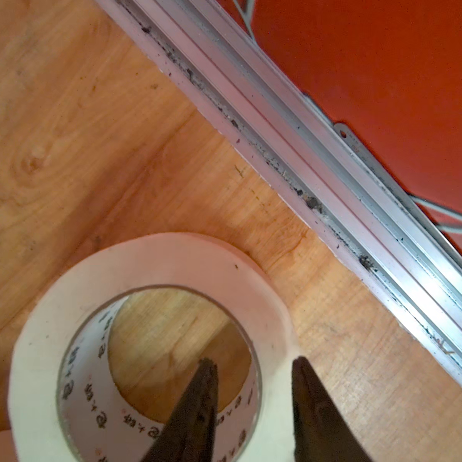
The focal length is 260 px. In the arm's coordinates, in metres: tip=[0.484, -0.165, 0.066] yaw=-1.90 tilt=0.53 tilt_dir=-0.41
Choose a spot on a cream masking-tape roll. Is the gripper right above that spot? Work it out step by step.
Cream masking-tape roll: pixel (72, 417)
Going straight down, the gripper lands at: (255, 364)
Gap right in the image ~ -0.072 m
Gap up in the image ~ -0.020 m
Image right, in the arm's axes = (cos(yaw), sin(yaw)) = (cos(-1.90), sin(-1.90)) = (-0.323, -0.946)
Image up, in the arm's axes = (-sin(yaw), cos(yaw)) = (0.946, -0.323)
Move = gap right * image right + gap up * image up = -0.072 * (-0.323, -0.946) + (-0.020) * (0.946, -0.323) = (0.004, 0.075) m
New position = tip + move = (0.484, -0.165) + (0.004, 0.075) = (0.488, -0.090) m
Length of the move = sqrt(0.004**2 + 0.075**2) = 0.075 m
Lined up (within 0.02 m)? 0.075 >= 0.02, so no
